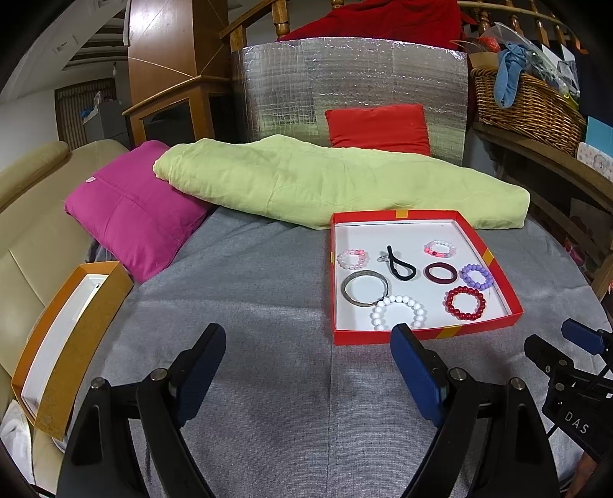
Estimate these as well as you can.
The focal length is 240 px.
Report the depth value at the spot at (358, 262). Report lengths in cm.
That's 36.1 cm.
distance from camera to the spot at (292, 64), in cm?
Around 70.5 cm.
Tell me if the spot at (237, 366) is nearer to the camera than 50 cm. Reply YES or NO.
YES
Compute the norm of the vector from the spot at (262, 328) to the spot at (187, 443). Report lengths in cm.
The distance is about 17.2 cm.
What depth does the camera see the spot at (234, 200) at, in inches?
Around 17.4 in.
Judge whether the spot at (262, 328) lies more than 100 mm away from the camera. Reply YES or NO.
YES
